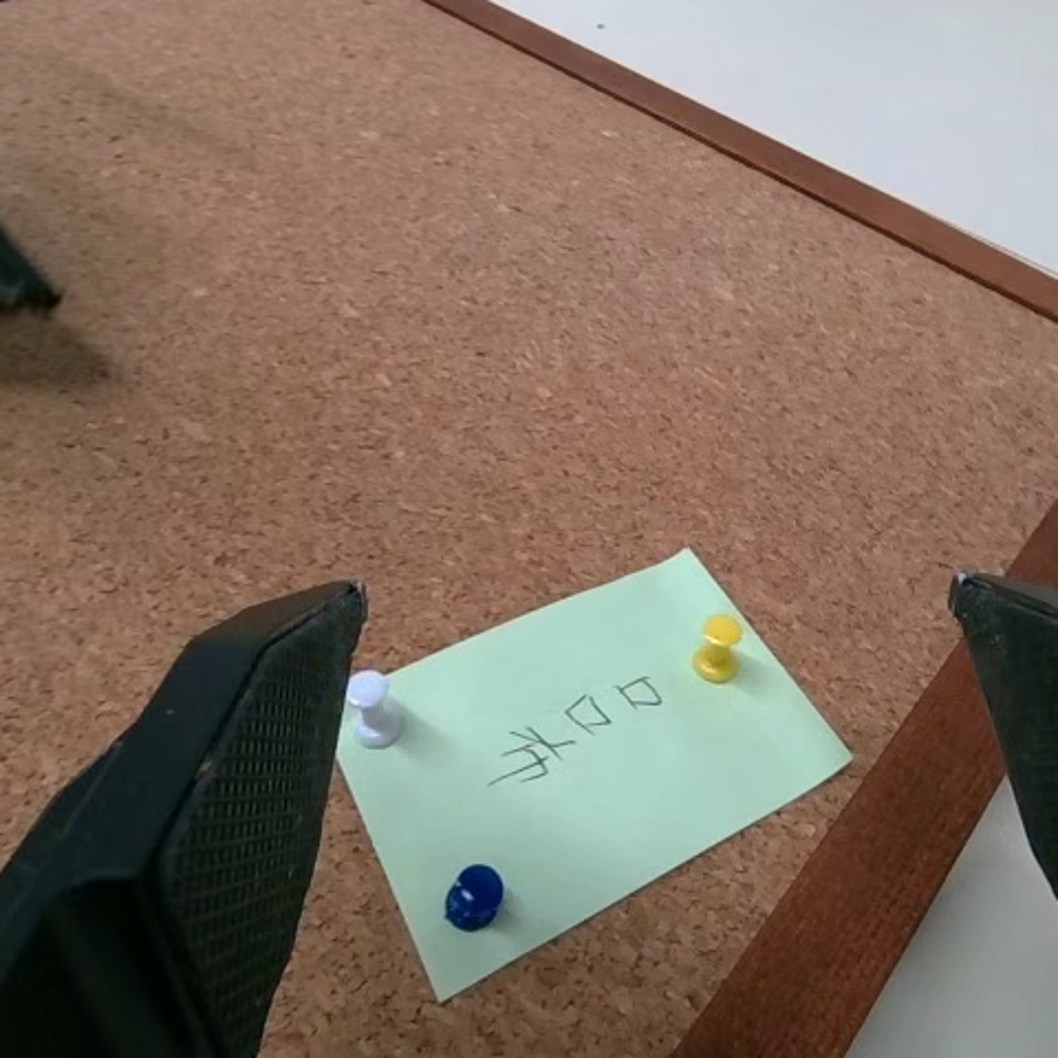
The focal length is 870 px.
Along the viewing direction, how far away is the yellow pin at [719, 644]?
(a) 5.9 centimeters
(b) 3.7 centimeters
(c) 9.2 centimeters
(d) 14.6 centimeters
(d)
Find which of the note and the blue pin at [472, 898] lies farther from the camera.
(a) the blue pin
(b) the note
(b)
I'm about to grab the note. How wide is it?
(a) 20.5 centimeters
(b) 10.1 centimeters
(c) 2.4 centimeters
(d) 5.0 centimeters
(d)
What is the real-world size of the note at its longest?
(a) 7.5 centimeters
(b) 4.0 centimeters
(c) 14.1 centimeters
(d) 26.5 centimeters
(a)
Based on this photo, what's the distance between the white pin at [373, 710] and the yellow pin at [719, 644]?
(a) 5.8 centimeters
(b) 10.7 centimeters
(a)
